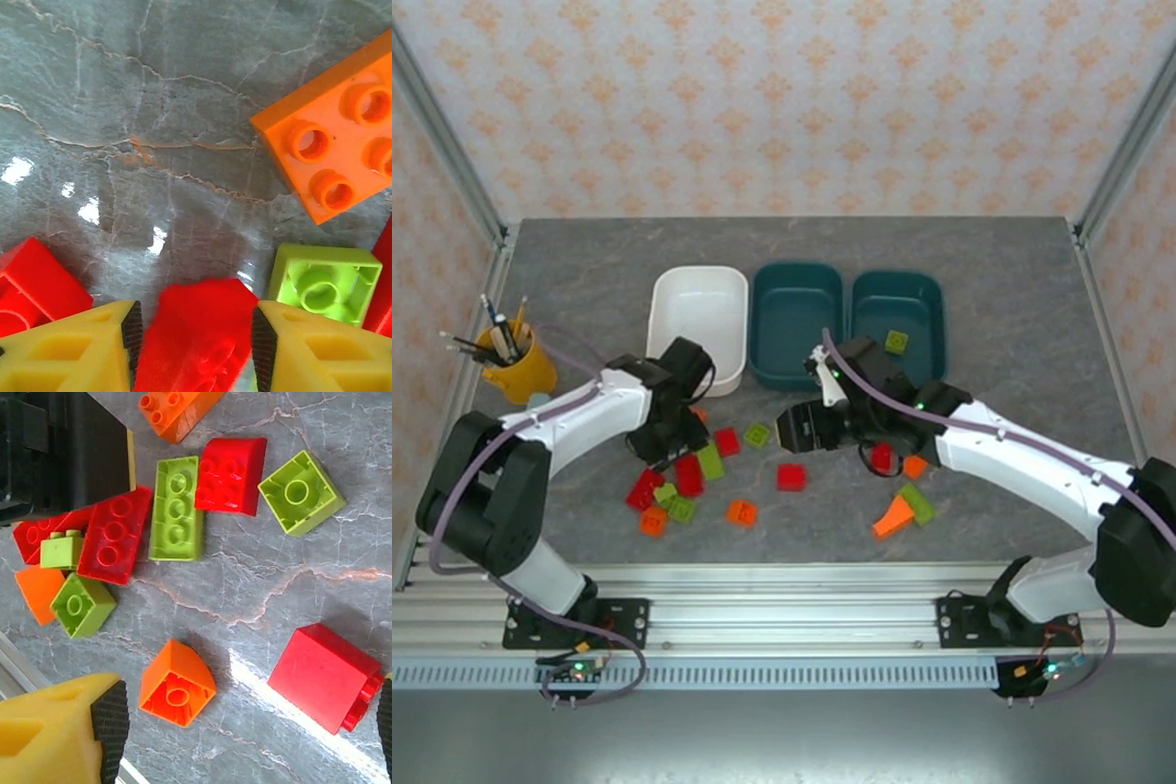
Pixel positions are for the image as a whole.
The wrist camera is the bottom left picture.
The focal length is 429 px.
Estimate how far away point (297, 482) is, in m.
0.220
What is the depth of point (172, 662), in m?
0.236
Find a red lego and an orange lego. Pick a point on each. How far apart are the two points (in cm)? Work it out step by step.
Red lego: at (326, 675), depth ≈ 19.0 cm
Orange lego: at (176, 681), depth ≈ 24.0 cm
Gap in the image plane ≈ 7.8 cm
Depth gap = 24.0 − 19.0 = 5.0 cm
Straight-line distance = √(gap in the image plane² + depth gap²) = √(7.8² + 5.0²) = 9.3 cm
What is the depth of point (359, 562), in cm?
22.0
